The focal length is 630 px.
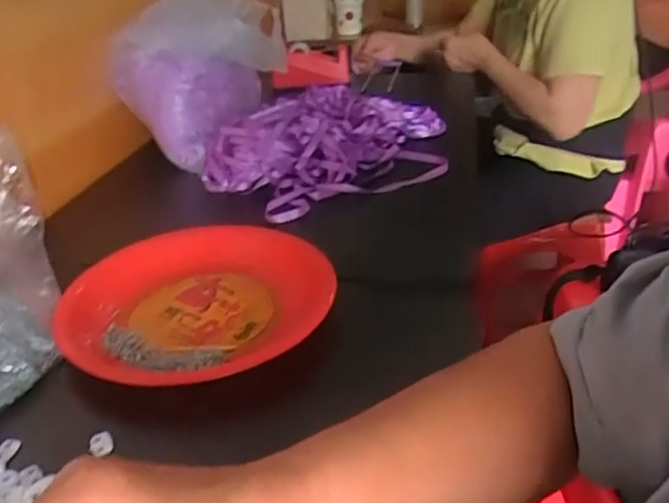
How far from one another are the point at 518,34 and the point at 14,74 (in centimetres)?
93.9

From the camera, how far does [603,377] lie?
12.81 inches

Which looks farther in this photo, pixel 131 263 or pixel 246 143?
pixel 246 143

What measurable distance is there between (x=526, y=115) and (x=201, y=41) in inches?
28.27

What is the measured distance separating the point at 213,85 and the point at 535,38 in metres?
0.713

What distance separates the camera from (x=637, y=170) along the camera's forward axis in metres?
1.753

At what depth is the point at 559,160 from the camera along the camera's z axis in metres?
1.280

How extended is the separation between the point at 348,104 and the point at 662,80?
4.573 feet

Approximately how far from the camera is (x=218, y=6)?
77.2cm

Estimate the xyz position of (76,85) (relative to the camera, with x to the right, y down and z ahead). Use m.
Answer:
(-0.359, -0.231, 0.884)

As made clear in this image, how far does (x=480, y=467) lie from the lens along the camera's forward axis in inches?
12.80

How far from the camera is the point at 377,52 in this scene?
1466 mm

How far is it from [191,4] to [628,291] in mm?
647

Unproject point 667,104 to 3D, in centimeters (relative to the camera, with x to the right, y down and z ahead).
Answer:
(106.6, -47.1, 203.0)

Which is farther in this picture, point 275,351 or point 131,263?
point 131,263

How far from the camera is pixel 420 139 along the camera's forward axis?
0.950 meters

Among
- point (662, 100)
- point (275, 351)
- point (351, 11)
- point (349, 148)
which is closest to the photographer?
point (275, 351)

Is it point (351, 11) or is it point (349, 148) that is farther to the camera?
point (351, 11)

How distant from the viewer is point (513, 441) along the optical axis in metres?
0.331

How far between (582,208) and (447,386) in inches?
41.74

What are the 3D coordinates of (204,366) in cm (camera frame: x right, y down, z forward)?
(-9.6, 8.5, 47.0)

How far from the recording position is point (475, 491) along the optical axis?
1.071 feet

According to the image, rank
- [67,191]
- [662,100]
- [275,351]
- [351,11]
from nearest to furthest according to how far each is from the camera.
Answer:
[275,351] → [67,191] → [351,11] → [662,100]
